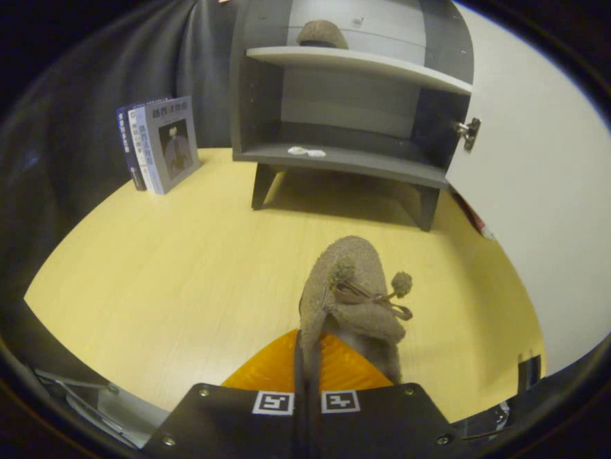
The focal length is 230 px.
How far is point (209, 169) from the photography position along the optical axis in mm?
560

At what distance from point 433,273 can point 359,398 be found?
0.337 metres

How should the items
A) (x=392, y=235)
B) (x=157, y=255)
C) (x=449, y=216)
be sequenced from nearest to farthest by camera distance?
1. (x=157, y=255)
2. (x=392, y=235)
3. (x=449, y=216)

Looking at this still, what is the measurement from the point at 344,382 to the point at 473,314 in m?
0.323

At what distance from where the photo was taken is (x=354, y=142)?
43.9 centimetres

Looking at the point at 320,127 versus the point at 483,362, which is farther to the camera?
the point at 320,127

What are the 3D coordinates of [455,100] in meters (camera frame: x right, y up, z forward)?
(0.262, 0.271, 0.271)

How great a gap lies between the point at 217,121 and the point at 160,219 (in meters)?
0.539

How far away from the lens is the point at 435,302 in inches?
11.25

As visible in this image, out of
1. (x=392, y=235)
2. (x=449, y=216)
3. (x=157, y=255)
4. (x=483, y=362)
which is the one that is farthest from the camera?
(x=449, y=216)

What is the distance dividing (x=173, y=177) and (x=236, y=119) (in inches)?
10.95

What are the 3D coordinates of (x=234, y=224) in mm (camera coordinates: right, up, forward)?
(-124, 11, 383)

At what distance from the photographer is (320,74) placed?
45.3 centimetres

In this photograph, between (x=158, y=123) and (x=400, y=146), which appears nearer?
(x=158, y=123)

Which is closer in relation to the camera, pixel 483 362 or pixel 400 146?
pixel 483 362

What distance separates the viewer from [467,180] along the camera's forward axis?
0.250 meters

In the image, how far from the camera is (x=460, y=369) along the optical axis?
0.192m

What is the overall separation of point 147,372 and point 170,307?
0.107m

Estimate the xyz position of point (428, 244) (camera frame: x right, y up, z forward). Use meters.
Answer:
(0.236, -0.030, 0.393)

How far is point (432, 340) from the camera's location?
0.768ft

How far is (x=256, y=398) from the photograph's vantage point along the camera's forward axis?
0.199 feet

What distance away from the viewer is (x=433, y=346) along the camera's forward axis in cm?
22.7

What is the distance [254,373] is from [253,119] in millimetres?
396
